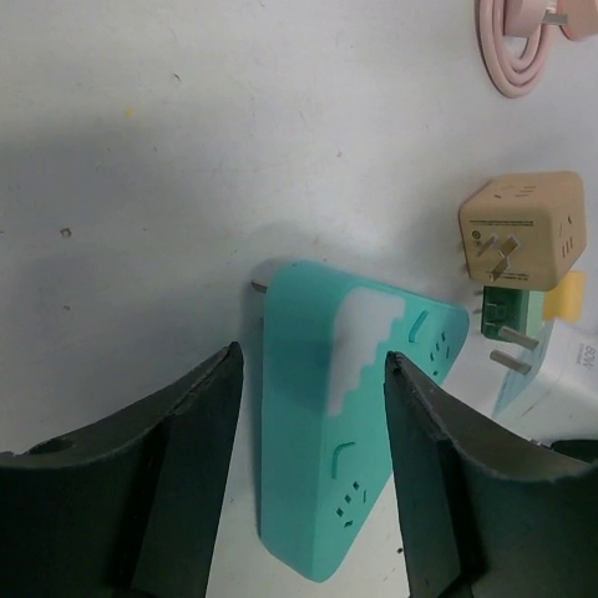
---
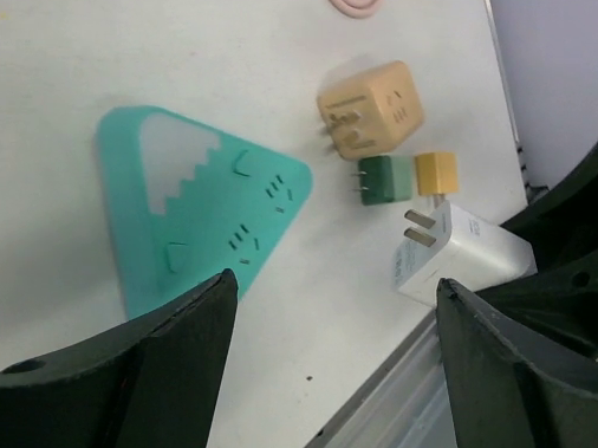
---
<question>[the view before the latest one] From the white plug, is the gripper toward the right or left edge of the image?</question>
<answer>Left</answer>
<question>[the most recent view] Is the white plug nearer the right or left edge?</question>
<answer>Right</answer>
